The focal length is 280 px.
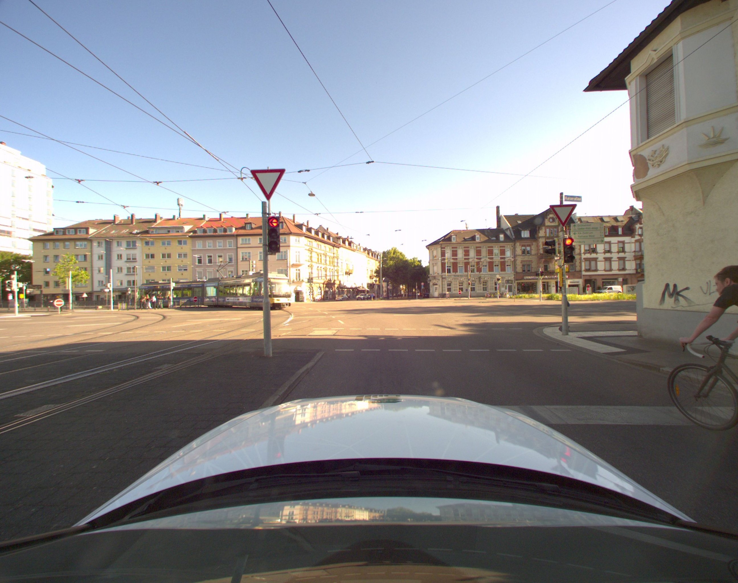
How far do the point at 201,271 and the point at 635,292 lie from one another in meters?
67.1

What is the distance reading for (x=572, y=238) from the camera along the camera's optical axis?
9.05 metres

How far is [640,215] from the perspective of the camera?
7561mm

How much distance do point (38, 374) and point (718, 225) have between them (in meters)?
13.9

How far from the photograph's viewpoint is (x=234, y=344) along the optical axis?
7.92 metres

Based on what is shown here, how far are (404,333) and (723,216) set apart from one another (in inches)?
311

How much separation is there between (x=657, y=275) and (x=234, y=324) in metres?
15.2

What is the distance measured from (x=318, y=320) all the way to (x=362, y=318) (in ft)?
7.38

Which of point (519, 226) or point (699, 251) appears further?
point (519, 226)

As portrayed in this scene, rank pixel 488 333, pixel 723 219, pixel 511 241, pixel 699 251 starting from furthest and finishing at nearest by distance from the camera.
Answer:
pixel 511 241 > pixel 488 333 > pixel 699 251 > pixel 723 219

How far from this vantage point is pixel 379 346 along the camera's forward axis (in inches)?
287

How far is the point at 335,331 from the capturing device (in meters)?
9.87

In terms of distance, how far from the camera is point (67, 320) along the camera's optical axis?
62.8 ft

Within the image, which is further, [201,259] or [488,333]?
[201,259]

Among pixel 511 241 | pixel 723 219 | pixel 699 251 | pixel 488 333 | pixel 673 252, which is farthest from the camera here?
pixel 511 241

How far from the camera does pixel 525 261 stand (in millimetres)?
57225

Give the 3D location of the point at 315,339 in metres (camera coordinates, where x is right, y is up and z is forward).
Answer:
(-1.76, -1.48, 8.34)

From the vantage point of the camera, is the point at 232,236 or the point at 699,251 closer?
the point at 699,251

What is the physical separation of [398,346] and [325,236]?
224 feet

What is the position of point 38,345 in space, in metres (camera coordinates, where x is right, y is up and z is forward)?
(-10.22, -1.66, 8.40)

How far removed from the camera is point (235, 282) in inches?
1119

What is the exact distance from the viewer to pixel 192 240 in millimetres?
58441

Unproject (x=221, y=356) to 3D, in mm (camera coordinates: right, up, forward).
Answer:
(-3485, -1506, 6282)
